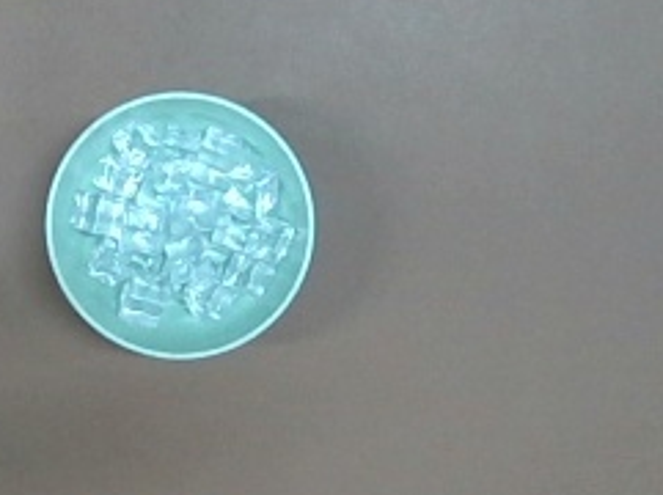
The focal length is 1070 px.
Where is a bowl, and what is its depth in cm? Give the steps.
Pixel: (180, 350)
Opposite edges: (45, 225), (314, 225)
Size in pixels = 314 - 45 = 269 px
Real size ≈ 13.7 cm
Depth = focal length × real size / size in pixels = 1070 × 13.7 / 269 = 54.5 cm
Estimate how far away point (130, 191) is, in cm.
56.1
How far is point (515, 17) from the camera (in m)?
0.571
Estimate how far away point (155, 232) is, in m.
0.564
